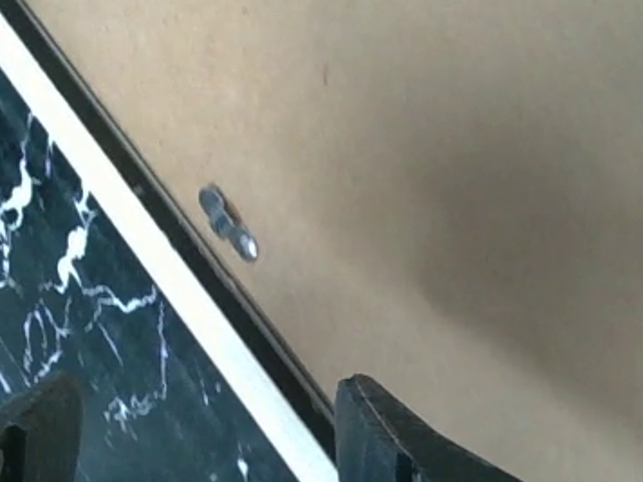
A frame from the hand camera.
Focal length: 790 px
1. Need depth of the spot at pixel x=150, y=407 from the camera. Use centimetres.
27
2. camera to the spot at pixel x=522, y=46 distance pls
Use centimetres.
15
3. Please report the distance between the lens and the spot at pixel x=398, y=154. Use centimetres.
17
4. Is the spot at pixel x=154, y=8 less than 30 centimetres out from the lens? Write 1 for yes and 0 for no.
1
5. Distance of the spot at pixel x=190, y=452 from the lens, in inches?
10
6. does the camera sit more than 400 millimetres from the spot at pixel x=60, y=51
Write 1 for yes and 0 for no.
0
